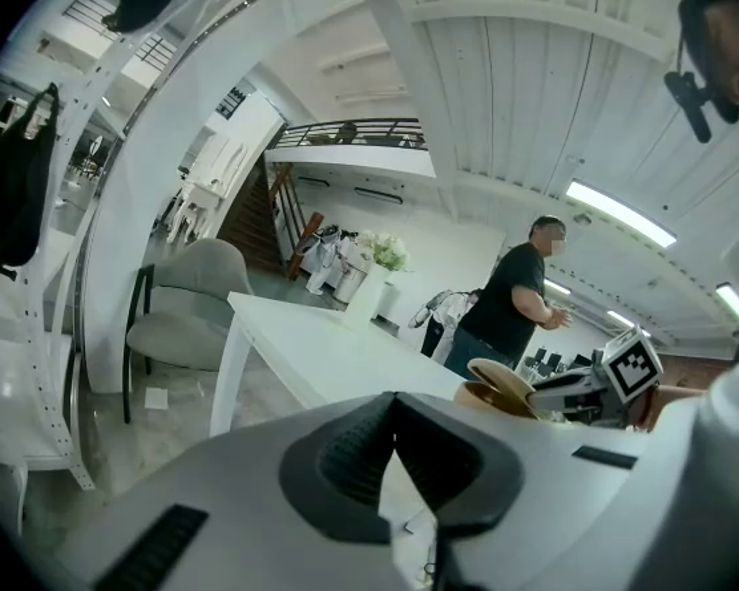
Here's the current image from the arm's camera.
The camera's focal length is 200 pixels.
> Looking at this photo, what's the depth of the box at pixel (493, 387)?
about 0.31 m
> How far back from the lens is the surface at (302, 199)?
about 5.11 m
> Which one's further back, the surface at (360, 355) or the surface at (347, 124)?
the surface at (347, 124)
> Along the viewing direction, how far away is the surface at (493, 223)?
about 3.00 m
